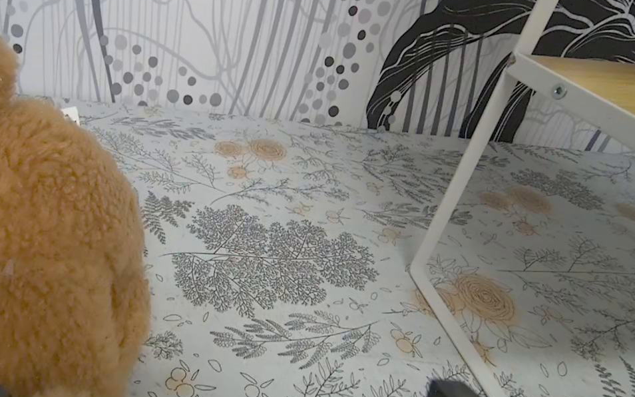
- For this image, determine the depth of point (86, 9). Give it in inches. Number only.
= 16
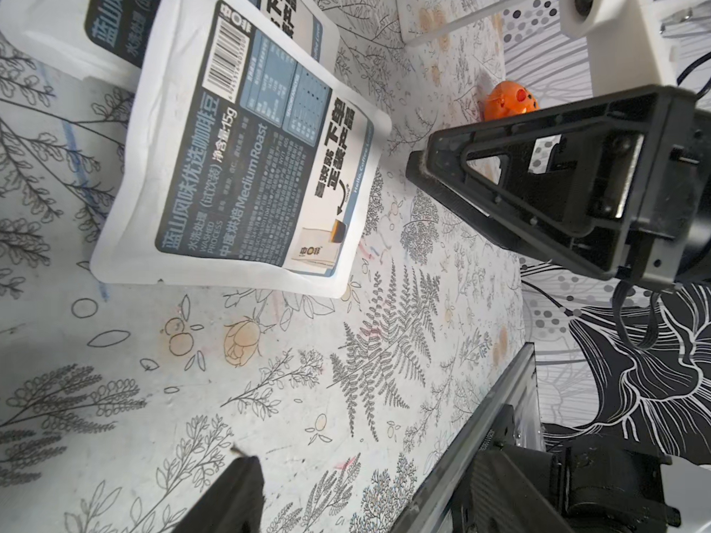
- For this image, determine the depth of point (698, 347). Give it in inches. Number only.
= 21
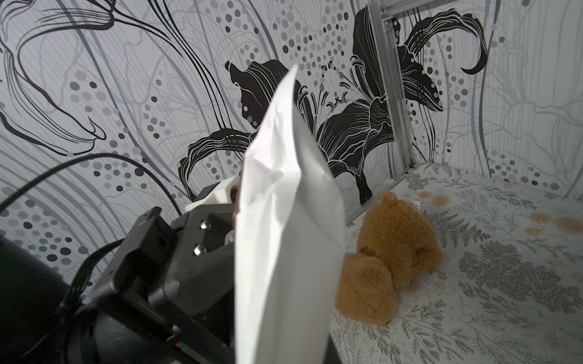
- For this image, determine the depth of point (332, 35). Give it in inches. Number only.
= 23
